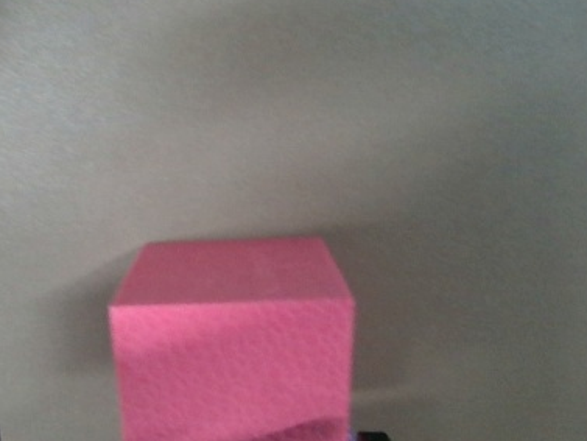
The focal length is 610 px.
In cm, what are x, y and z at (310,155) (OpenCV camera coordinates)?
(0.5, -2.1, 20.1)

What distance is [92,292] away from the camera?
20.3cm

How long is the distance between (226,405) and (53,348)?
0.282ft

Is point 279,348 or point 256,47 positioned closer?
point 279,348

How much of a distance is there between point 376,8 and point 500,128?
5.6 centimetres

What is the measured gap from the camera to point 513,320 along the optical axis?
223 millimetres

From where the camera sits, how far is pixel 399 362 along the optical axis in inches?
8.76

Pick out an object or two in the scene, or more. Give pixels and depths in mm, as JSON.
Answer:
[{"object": "red cube", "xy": [235, 370], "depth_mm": 152}]

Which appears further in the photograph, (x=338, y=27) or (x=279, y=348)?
(x=338, y=27)

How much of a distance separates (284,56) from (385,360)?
11.2 centimetres

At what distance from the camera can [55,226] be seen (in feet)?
0.642

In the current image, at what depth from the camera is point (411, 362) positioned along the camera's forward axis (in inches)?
8.78

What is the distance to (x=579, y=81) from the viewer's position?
0.206 metres

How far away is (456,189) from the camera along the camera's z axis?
209 mm

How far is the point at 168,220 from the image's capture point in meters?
0.200

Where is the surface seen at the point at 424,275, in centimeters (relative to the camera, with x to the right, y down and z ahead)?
(4.4, 1.9, 21.5)

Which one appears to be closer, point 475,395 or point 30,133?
point 30,133
